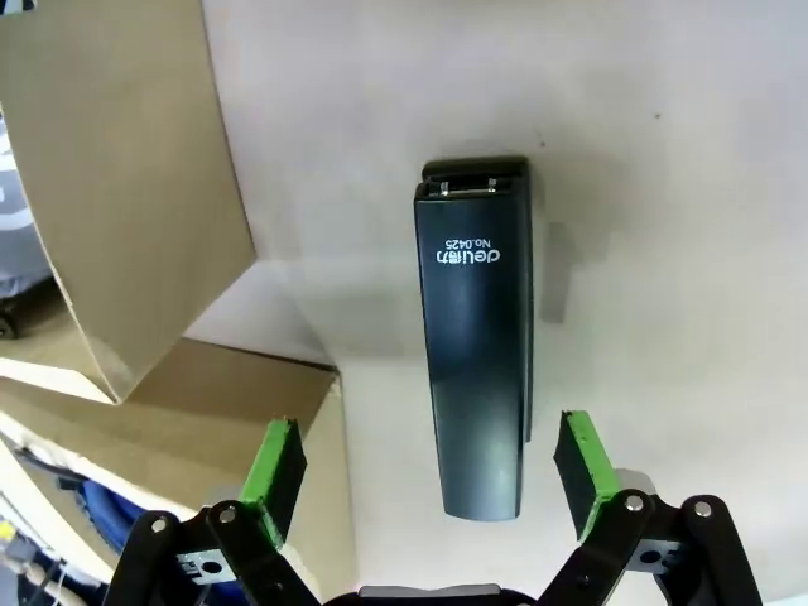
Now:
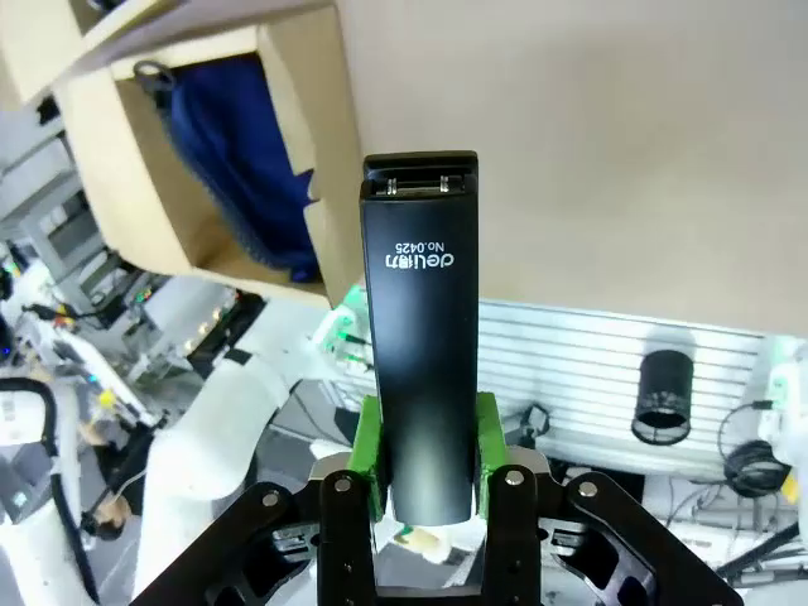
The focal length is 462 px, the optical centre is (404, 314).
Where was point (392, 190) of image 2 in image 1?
moved
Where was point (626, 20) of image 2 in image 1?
[754, 444]
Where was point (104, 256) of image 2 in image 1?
out of view
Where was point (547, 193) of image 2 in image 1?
hidden
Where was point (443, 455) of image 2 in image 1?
moved
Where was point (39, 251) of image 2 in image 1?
out of view
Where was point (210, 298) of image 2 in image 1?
hidden
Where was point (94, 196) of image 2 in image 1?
out of view
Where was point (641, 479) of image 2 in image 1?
out of view
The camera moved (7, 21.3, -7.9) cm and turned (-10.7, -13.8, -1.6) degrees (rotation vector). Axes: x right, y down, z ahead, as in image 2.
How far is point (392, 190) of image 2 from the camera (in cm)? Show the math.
Same point in image 1: it moved, so can't triangulate
Estimated depth ≈ 10.9 cm
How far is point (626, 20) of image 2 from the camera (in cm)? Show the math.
Same point in image 1: (754, 444)
Lens distortion: too large to triangulate
Estimated depth ≈ 21.3 cm
